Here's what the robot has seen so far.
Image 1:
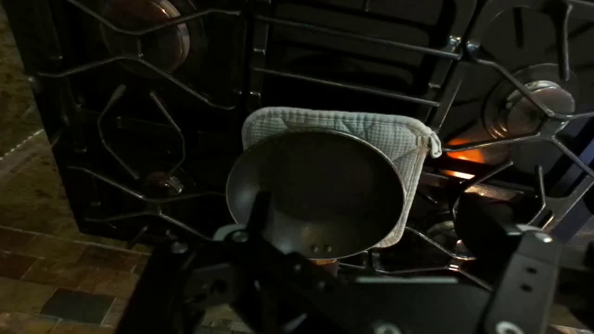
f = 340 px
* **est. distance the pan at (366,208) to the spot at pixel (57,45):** 15.6 inches.
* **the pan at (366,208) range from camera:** 15.6 inches.
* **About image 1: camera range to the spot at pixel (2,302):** 20.9 inches.
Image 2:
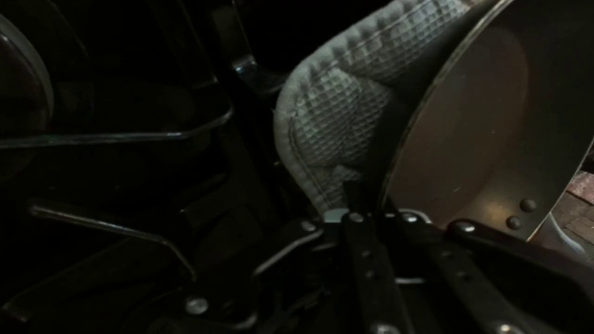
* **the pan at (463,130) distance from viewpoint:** 7.4 inches.
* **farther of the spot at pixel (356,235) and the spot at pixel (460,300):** The spot at pixel (356,235).
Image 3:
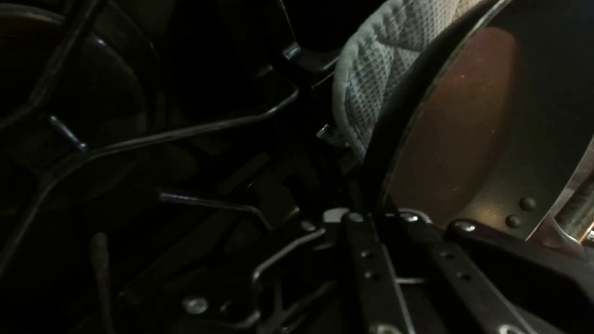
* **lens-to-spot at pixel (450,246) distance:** 4.0 inches.
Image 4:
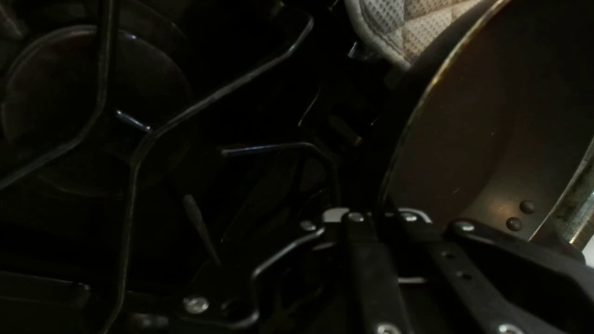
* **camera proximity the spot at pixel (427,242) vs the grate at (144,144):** The spot at pixel (427,242).
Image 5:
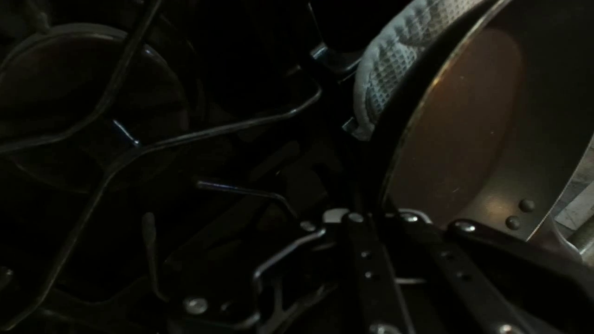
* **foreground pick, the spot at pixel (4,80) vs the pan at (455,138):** The spot at pixel (4,80).
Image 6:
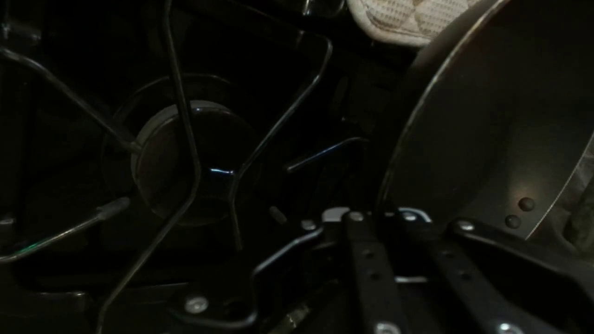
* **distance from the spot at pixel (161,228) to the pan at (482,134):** 7.8 inches.
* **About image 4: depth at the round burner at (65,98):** 6.4 inches.
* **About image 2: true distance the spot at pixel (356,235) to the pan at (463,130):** 4.6 inches.
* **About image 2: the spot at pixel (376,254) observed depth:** 3.7 inches.
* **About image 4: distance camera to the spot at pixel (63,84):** 6.3 inches.
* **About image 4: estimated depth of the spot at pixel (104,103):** 6.0 inches.
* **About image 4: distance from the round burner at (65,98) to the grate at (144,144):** 1.7 inches.
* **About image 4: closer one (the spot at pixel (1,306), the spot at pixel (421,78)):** The spot at pixel (421,78).
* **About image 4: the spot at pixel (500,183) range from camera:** 8.3 inches.
